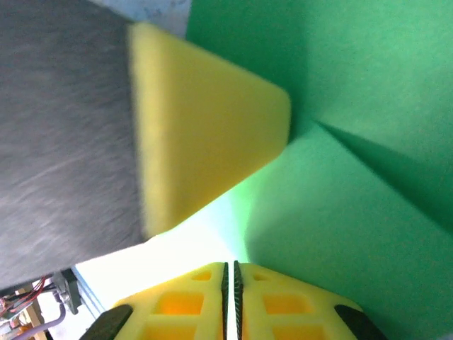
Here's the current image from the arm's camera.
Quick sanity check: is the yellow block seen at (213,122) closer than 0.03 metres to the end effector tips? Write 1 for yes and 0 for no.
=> 0
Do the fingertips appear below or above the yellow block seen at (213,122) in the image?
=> below
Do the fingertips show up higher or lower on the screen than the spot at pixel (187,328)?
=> higher
